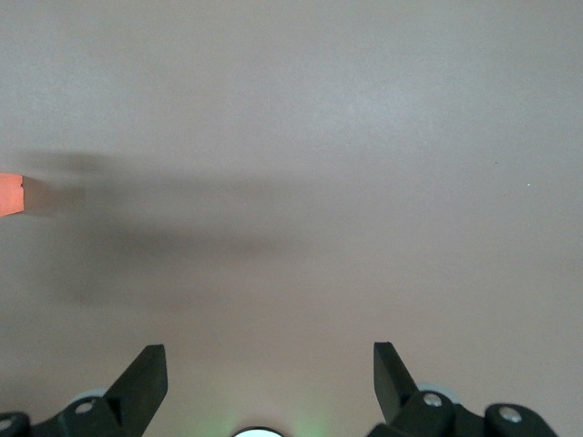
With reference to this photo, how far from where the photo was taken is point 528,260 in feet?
1.965

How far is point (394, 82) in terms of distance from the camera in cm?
54.3

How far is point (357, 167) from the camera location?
575 millimetres

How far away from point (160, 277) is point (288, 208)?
0.866 ft

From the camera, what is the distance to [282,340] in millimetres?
653

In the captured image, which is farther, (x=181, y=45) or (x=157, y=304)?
(x=157, y=304)

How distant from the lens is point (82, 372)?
688 mm

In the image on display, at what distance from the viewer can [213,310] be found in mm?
645

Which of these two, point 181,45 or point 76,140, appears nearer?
point 181,45

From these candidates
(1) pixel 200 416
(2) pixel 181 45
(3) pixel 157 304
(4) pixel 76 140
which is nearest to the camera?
(2) pixel 181 45

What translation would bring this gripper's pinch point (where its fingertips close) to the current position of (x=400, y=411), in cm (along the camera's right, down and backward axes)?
(4.3, -0.1, 5.7)

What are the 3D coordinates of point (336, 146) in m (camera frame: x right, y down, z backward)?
(0.069, -0.119, -0.569)

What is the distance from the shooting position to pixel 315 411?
68.6 centimetres

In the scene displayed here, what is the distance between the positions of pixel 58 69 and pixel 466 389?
90.6cm

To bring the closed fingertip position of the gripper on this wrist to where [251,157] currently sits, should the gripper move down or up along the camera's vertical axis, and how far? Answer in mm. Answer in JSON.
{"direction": "up", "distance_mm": 163}

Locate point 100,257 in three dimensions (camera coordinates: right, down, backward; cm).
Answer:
(-34.8, 6.7, -63.1)

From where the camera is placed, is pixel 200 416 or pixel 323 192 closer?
pixel 323 192

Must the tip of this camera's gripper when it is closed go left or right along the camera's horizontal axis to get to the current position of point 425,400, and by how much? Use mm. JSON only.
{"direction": "right", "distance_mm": 50}

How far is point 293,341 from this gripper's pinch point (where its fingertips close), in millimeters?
517

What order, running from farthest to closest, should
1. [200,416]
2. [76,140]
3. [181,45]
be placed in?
[200,416] > [76,140] > [181,45]

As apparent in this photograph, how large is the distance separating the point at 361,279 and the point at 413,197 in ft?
0.546

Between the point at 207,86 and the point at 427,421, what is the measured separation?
56.0cm

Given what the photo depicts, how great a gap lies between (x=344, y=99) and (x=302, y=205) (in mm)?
181

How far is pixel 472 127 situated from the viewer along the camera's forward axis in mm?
554

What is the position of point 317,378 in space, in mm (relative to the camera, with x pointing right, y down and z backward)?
(45, 302, -669)

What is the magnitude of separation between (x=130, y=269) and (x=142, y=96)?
0.993 feet

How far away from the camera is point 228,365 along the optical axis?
670mm
